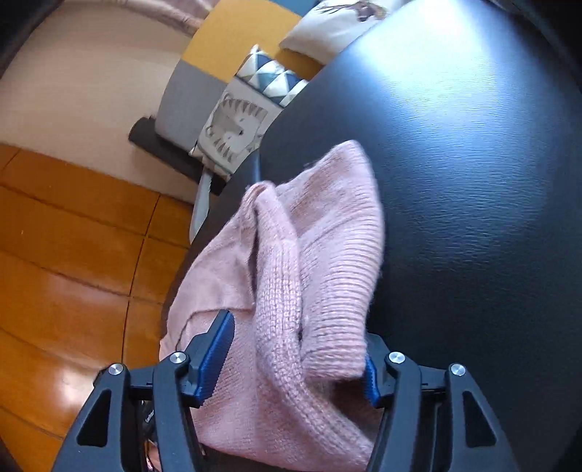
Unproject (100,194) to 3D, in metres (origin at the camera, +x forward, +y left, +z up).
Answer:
(1.015, 1.172, 0.363)

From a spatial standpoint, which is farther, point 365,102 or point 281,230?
point 365,102

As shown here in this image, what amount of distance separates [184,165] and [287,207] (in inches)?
41.89

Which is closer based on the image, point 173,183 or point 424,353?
point 424,353

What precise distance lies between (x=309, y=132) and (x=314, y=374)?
0.27 meters

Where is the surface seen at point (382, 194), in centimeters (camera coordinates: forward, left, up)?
(14.8, -6.9, 4.2)

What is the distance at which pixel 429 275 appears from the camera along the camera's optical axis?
10.6 cm

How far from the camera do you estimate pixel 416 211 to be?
12.2cm

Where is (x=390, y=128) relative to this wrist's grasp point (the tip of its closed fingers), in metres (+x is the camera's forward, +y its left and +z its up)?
(0.022, -0.086, 0.139)

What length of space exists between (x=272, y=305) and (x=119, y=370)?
0.08 metres

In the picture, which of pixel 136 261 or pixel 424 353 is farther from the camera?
pixel 136 261

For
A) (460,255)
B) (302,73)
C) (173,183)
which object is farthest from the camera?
(173,183)

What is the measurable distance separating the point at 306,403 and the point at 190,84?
1.04m

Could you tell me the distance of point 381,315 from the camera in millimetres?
124

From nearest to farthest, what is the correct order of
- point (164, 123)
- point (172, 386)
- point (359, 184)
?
point (172, 386)
point (359, 184)
point (164, 123)

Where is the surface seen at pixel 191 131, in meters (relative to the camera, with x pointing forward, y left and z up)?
(0.830, 0.424, 0.536)

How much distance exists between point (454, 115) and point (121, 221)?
57.11 inches

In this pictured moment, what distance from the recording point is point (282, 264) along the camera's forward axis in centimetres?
12.8

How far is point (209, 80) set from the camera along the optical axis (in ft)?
2.15

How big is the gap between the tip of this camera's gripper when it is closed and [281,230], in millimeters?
56

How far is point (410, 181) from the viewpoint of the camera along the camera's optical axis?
5.08 inches

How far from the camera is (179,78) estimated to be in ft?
2.12

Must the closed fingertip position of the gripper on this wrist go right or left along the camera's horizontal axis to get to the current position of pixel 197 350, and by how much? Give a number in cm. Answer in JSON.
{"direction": "left", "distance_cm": 4.0}

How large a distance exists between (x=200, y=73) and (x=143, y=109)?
0.51 metres

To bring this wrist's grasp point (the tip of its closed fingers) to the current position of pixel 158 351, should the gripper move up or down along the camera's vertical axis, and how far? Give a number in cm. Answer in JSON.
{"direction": "down", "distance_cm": 44.0}

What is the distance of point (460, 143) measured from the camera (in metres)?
0.10

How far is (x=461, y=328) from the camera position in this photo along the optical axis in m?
0.08
